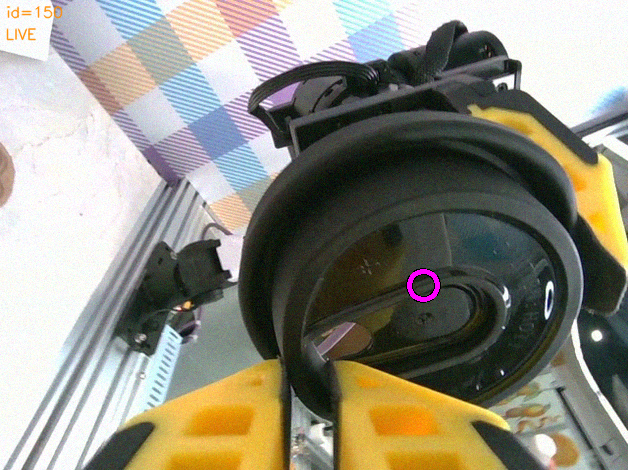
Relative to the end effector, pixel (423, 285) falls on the right.
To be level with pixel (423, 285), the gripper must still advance 0.6 centimeters.
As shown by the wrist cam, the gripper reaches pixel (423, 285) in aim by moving up.
